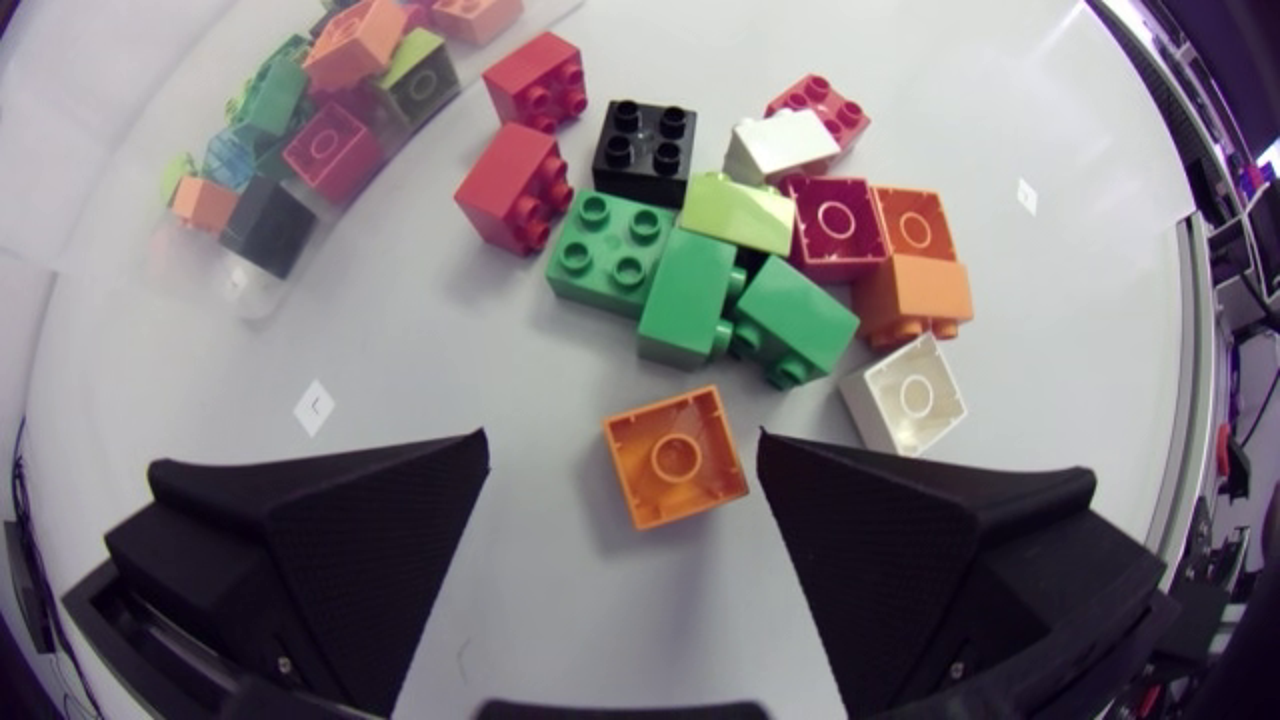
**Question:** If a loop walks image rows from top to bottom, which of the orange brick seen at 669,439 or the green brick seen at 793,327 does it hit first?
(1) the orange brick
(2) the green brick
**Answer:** (2) the green brick

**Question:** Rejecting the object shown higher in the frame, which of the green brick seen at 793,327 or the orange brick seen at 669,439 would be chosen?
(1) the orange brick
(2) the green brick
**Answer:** (1) the orange brick

